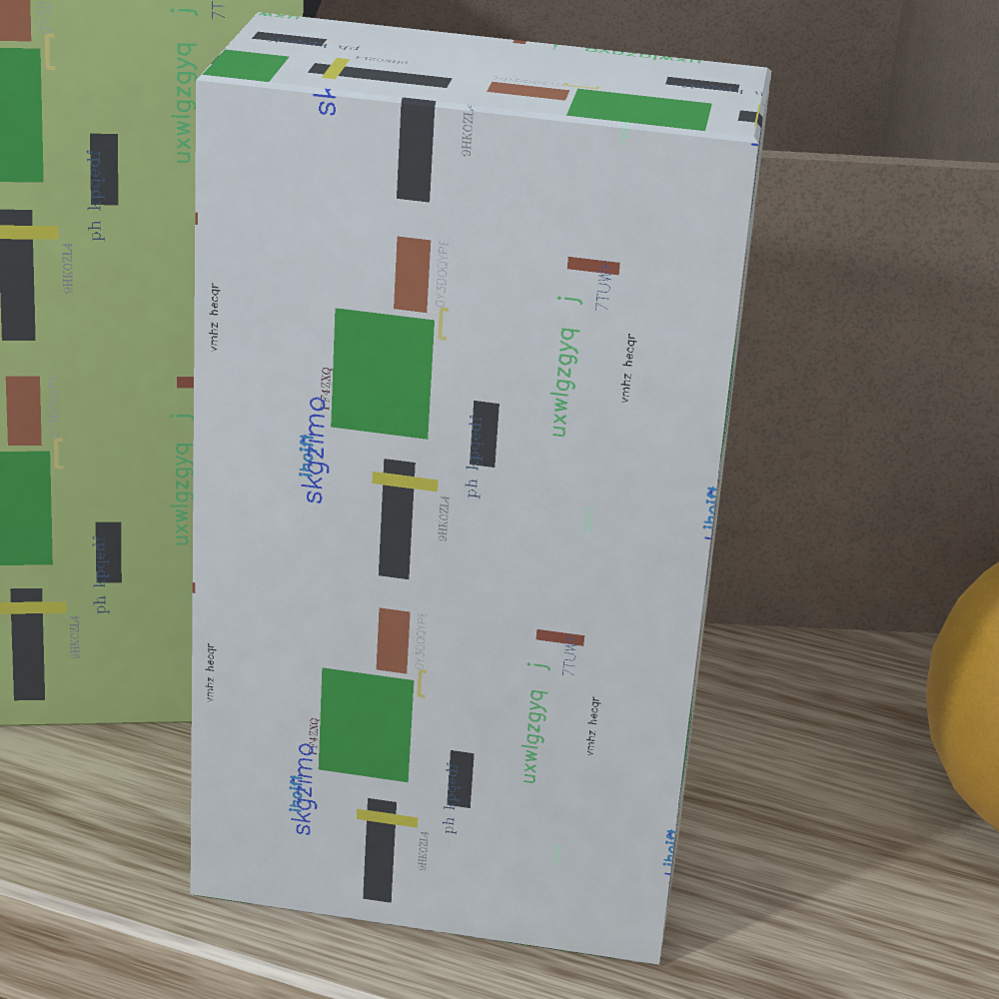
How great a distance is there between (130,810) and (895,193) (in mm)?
216

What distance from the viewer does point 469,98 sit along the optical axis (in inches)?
15.63

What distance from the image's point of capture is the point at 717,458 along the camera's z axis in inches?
16.34

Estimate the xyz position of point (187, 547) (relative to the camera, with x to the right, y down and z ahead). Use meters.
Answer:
(-0.067, 0.010, 0.511)

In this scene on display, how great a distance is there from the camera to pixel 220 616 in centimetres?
44.5

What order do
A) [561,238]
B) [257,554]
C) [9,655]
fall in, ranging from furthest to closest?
[9,655] → [257,554] → [561,238]

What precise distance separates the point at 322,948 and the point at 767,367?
177 mm

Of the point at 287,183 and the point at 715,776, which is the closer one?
the point at 287,183

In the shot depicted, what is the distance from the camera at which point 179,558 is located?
0.512 m

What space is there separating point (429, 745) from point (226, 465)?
0.220 feet

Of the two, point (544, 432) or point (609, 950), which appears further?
point (609, 950)

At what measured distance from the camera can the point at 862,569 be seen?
58.0 centimetres

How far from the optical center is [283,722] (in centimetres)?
45.4

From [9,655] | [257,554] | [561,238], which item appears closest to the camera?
[561,238]

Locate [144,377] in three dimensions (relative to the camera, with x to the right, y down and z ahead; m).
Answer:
(-0.073, -0.025, 0.491)

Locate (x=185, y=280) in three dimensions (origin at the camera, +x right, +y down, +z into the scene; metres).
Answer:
(-0.063, -0.044, 0.482)

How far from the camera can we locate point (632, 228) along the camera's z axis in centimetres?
39.9

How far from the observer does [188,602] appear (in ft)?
1.696

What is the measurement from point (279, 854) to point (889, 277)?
0.194 meters

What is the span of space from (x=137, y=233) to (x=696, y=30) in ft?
1.267

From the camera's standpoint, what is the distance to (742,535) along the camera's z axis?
0.575 m
